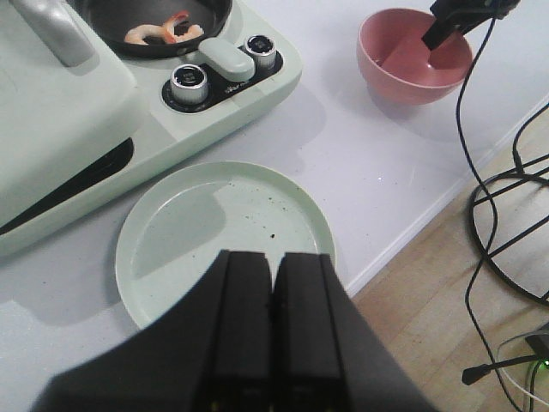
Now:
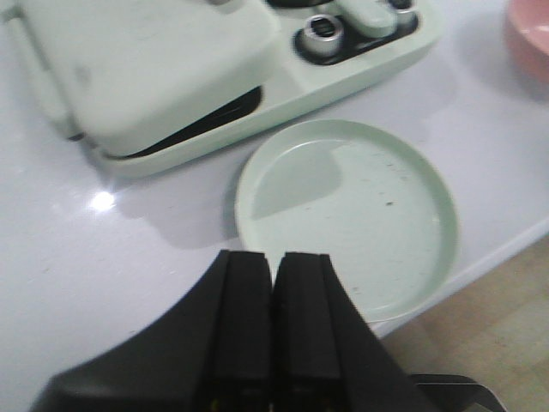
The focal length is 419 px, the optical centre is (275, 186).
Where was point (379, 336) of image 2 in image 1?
hidden
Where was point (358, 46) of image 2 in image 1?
[227, 90]
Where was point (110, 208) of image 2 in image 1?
out of view
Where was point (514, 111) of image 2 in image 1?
[377, 133]
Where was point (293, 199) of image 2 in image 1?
[180, 250]
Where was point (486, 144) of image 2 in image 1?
[358, 167]
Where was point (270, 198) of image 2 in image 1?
[155, 253]
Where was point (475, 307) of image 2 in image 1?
[390, 310]
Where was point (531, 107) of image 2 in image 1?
[391, 128]
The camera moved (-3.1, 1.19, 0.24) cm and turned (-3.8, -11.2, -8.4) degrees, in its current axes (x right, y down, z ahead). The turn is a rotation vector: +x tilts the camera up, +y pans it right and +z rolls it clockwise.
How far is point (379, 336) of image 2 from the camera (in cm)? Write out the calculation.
Match in image 1: hidden, so can't triangulate
Depth ≈ 33.1 cm
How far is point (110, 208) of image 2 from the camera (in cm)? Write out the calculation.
Match in image 1: out of view, so can't triangulate
Depth ≈ 37.0 cm
